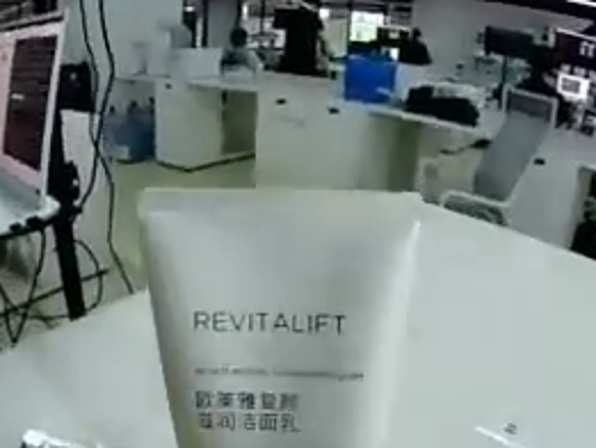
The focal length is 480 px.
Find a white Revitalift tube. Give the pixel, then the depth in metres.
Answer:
(279, 433), 0.096 metres

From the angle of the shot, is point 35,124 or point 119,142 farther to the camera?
point 119,142

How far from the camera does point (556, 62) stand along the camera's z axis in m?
4.327

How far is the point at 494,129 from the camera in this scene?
2.358 meters

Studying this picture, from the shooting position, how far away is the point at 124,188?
3.285 m

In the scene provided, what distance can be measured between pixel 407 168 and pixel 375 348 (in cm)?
311.8

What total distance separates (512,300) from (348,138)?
2.069m

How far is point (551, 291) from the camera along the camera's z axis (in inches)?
28.28

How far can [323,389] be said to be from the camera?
0.315ft

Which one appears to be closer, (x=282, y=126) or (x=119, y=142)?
(x=282, y=126)

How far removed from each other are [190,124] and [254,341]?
3.747m

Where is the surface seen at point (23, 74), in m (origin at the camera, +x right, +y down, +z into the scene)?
(-0.373, -0.216, 0.570)

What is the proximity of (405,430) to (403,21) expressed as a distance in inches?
228.46

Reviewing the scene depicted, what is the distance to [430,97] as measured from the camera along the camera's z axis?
101.38 inches

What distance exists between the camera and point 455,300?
2.216 ft

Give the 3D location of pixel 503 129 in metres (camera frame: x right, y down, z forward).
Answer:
(0.928, -0.445, 2.031)

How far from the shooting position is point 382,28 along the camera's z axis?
5490 millimetres

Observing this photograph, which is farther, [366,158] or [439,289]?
[366,158]
